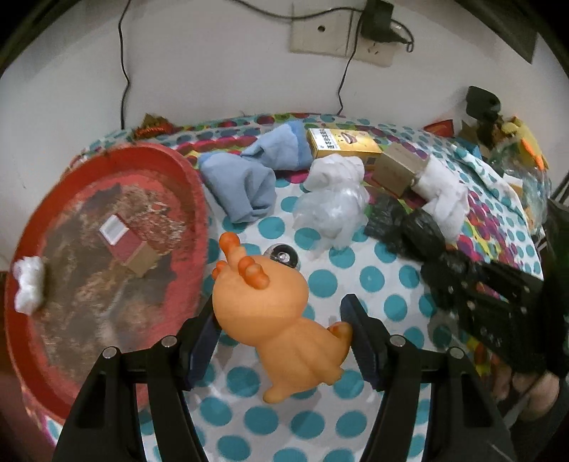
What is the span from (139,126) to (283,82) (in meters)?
0.25

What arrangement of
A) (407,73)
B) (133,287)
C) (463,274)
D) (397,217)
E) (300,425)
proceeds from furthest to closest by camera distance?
(407,73), (397,217), (133,287), (463,274), (300,425)

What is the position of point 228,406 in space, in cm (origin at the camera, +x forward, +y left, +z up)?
(11.9, 3.9, -11.7)

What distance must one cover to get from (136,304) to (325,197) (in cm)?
18.3

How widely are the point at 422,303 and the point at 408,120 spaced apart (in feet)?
1.19

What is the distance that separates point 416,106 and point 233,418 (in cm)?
51.9

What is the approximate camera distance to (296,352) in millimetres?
84

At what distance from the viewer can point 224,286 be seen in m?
0.09

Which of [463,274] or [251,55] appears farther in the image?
[251,55]

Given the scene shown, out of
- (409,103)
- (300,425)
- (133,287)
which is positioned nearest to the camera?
(300,425)

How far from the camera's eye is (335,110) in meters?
0.32

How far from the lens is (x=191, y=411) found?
0.371ft

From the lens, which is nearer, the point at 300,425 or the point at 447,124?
the point at 300,425

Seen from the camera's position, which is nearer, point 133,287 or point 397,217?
point 133,287

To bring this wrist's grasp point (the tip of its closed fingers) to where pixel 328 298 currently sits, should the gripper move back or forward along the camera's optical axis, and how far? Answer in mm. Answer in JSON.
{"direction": "forward", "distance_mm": 37}

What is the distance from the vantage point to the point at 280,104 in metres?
0.31

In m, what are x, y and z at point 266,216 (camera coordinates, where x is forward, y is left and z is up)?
(0.206, 0.016, 0.023)

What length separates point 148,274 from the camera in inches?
6.54

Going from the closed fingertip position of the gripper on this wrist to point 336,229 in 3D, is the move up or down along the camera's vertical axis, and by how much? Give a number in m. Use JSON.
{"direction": "up", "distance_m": 0.044}

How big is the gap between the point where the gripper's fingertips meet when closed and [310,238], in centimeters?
7.9

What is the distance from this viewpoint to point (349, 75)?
0.864 ft

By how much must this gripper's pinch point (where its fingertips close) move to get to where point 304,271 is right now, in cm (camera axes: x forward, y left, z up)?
(4.8, -1.8, 1.0)

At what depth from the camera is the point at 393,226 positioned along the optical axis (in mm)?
195

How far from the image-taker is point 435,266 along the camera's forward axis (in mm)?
159

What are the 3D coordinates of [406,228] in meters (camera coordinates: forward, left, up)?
(0.172, -0.108, 0.011)

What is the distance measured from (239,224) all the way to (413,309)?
177 mm

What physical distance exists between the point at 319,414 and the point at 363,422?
0.04 m
